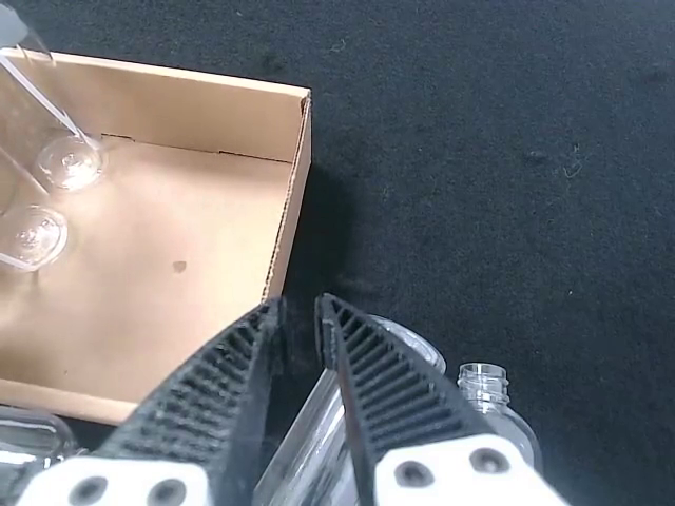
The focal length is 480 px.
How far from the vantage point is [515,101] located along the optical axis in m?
0.28

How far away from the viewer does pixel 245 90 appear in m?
0.21

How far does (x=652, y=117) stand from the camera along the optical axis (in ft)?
0.90

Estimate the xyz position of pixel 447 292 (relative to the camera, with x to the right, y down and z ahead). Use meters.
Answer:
(0.055, 0.022, 0.227)

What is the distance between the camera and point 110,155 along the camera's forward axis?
25.6 cm

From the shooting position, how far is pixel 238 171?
25.3 cm

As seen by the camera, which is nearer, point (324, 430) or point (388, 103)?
point (324, 430)

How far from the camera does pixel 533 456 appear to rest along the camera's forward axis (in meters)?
0.17

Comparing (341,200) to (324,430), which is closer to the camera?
(324,430)

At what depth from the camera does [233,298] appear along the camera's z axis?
0.727 feet

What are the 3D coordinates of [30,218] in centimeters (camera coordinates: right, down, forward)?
(-15.0, -1.4, 23.9)

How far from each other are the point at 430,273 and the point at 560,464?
0.10 metres

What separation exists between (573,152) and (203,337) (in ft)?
0.71

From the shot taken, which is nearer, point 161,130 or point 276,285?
point 276,285

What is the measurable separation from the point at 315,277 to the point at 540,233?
0.12m

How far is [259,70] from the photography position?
0.945 feet

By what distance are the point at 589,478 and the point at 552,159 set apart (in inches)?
6.19
